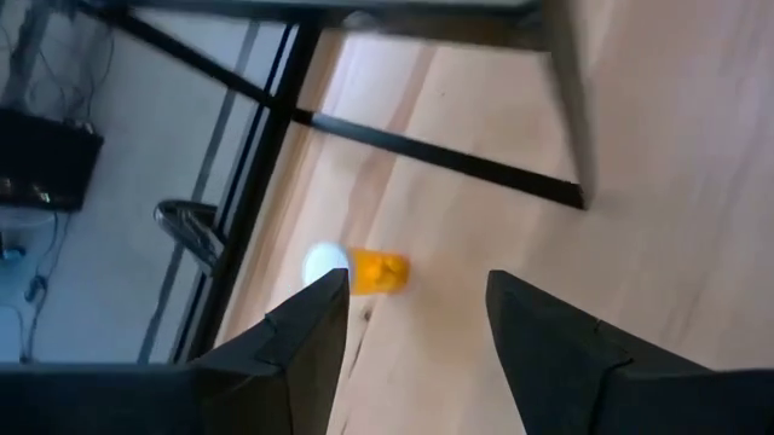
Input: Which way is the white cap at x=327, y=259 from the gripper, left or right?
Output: left
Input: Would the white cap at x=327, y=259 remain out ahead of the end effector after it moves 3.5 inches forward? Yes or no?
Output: No.
